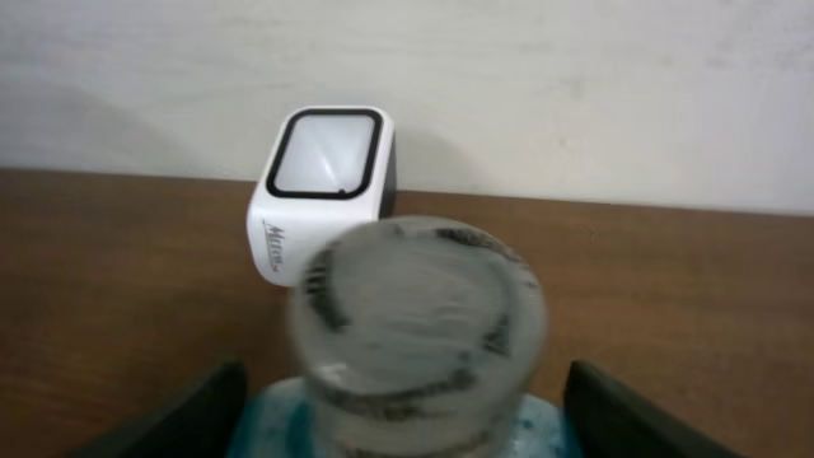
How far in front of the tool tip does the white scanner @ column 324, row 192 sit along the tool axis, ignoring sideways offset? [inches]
About 7.2 in.
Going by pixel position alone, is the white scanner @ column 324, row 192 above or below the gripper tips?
In the picture, the white scanner @ column 324, row 192 is above the gripper tips.
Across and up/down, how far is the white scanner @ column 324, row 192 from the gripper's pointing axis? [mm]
Go 53 mm left and 20 mm down.
